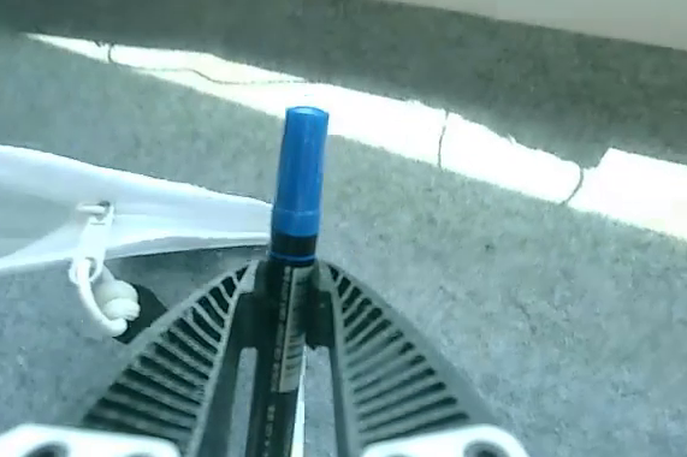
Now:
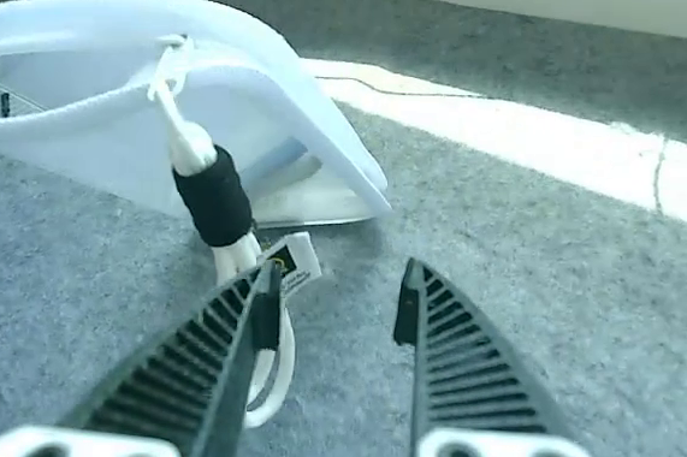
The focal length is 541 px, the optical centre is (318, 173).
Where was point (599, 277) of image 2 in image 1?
[399, 239]
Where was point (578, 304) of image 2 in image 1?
[384, 265]
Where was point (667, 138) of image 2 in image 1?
[447, 111]
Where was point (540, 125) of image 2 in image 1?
[353, 107]
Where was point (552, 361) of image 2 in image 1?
hidden
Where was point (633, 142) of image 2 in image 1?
[423, 116]
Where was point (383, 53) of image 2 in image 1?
[215, 39]
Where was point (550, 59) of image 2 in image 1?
[360, 39]
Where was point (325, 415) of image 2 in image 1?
hidden
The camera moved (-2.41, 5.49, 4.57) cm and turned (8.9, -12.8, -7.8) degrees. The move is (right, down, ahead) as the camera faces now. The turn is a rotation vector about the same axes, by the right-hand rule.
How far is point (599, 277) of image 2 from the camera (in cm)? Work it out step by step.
Match in image 1: (399, 239)
Lens distortion: small
With the camera's turn undone = (399, 239) rotated by (-8.9, 12.8, 7.8) degrees = (517, 354)
Disparity in x = 517 - 599 = -82 px
Pixels from centre = 517 - 318 = 199 px
Depth = (focal length * move right - pixels from centre * move ahead) / disparity = (541 * (-2.41) - 199 * 4.57) / (-82) = (-1303.81 - 909.43) / (-82) = -2213.24 / (-82) = 27.0 cm
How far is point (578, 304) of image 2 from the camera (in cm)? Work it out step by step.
Match in image 1: (384, 265)
Lens distortion: small
With the camera's turn undone = (384, 265) rotated by (-8.9, 12.8, 7.8) degrees = (497, 380)
Disparity in x = 497 - 578 = -81 px
Pixels from centre = 497 - 318 = 179 px
Depth = (focal length * move right - pixels from centre * move ahead) / disparity = (541 * (-2.41) - 179 * 4.57) / (-81) = (-1303.81 - 818.03) / (-81) = -2121.84 / (-81) = 26.2 cm
